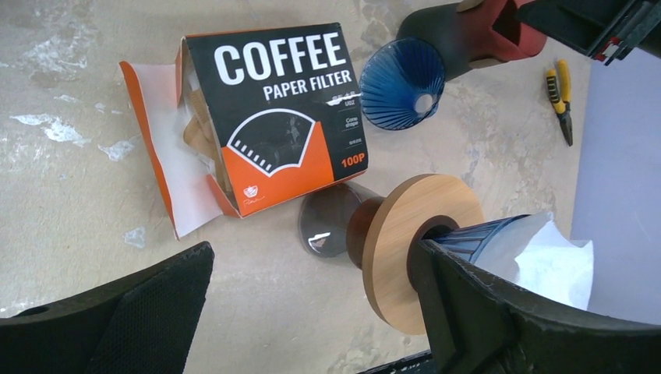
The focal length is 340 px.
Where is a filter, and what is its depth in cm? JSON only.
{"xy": [402, 77], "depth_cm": 36.1}
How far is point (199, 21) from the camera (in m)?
0.272
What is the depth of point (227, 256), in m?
0.306
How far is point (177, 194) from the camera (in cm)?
24.7
